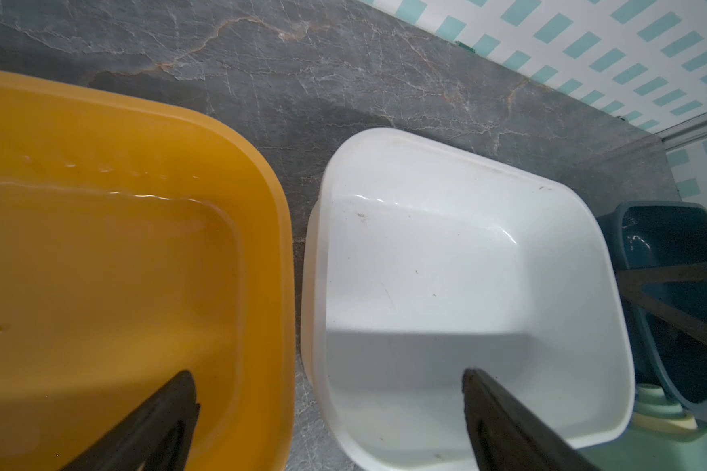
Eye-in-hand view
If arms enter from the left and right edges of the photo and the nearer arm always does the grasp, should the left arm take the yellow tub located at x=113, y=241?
yes

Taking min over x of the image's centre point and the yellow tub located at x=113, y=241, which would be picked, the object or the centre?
the object

